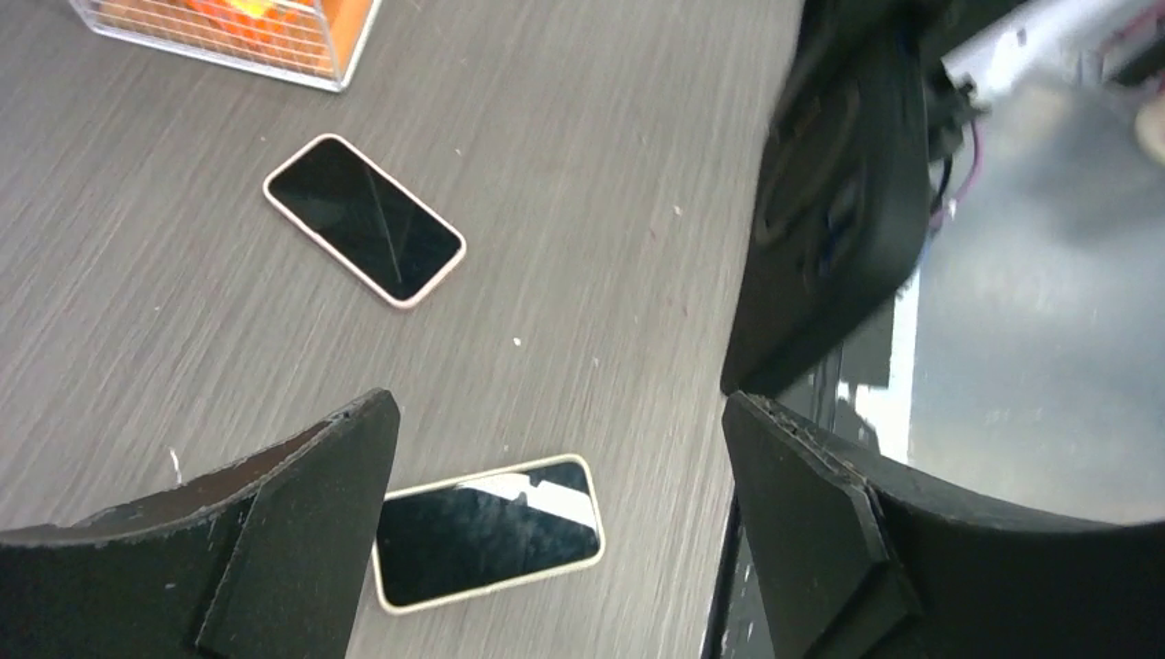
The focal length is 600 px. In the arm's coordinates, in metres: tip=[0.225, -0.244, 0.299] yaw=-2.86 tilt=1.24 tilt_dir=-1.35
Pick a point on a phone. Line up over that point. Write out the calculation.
Phone: pixel (333, 192)
Going straight down, the gripper lands at: (505, 501)
Offset right in the image ≈ -0.144 m
Offset up in the image ≈ 0.227 m
Image right, in the arm's axes = (cos(yaw), sin(yaw)) = (cos(-2.86), sin(-2.86)) = (-0.961, -0.278)
Image up, in the arm's axes = (-sin(yaw), cos(yaw)) = (0.278, -0.961)
Move = offset right × image right + offset up × image up = -0.144 × (-0.961, -0.278) + 0.227 × (0.278, -0.961) = (0.201, -0.178) m
Target = tip + move = (0.225, -0.244) + (0.201, -0.178) = (0.426, -0.422) m
Length of the move = √(0.201² + (-0.178)²) = 0.268 m
Lined up before moving (within 0.02 m)? 0.268 ≥ 0.02, so no
